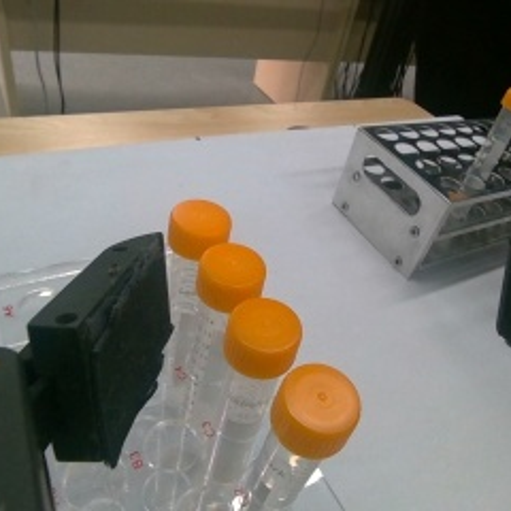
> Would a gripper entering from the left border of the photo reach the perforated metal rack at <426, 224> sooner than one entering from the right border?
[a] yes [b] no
[b] no
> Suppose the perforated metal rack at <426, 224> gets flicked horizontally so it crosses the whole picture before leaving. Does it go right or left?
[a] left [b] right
[a] left
